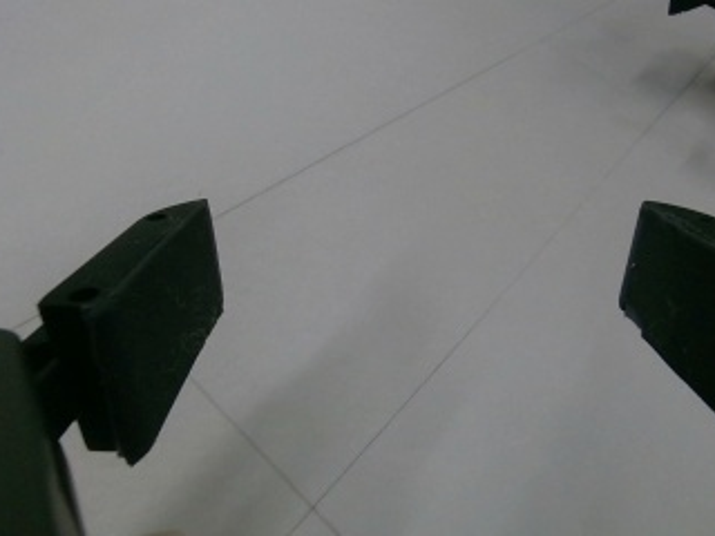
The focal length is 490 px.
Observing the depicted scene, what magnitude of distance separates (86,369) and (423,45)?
26.7cm

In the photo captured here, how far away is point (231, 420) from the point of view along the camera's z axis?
0.438 ft

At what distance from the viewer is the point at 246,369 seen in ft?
0.470

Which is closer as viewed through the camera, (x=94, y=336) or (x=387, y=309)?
(x=94, y=336)

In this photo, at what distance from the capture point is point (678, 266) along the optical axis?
80mm

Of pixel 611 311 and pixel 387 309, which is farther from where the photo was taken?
pixel 611 311

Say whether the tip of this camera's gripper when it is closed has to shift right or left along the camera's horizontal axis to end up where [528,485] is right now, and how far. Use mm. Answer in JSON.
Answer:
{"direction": "right", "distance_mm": 38}

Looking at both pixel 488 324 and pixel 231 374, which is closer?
pixel 231 374

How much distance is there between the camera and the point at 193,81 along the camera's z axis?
21.7 centimetres

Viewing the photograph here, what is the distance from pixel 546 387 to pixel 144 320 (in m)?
0.132

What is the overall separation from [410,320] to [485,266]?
43 mm

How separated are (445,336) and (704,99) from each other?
0.301m

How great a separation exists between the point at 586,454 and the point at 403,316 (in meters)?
0.073

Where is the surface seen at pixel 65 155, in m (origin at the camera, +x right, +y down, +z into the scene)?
(-0.104, -0.040, 0.180)

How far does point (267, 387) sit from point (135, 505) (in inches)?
1.64

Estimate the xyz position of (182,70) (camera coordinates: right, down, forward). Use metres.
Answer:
(-0.078, -0.088, 0.221)

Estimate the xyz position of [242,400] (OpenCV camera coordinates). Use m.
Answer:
(-0.032, 0.037, 0.137)

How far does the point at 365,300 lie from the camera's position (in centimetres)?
16.6

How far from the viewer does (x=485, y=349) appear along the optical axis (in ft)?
0.539

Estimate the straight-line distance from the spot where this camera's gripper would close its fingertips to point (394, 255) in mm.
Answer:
74

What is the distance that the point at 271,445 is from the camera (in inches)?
5.18

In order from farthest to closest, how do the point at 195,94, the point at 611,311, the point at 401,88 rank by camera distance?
the point at 401,88
the point at 195,94
the point at 611,311

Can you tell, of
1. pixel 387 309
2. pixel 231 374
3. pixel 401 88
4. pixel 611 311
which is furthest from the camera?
pixel 401 88

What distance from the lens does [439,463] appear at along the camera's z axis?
0.451ft

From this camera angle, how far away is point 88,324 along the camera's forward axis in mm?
65

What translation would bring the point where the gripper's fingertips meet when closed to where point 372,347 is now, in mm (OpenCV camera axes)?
(-7, 30, 49)

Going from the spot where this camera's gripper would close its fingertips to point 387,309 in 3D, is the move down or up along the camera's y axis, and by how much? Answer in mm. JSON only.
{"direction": "down", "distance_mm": 19}
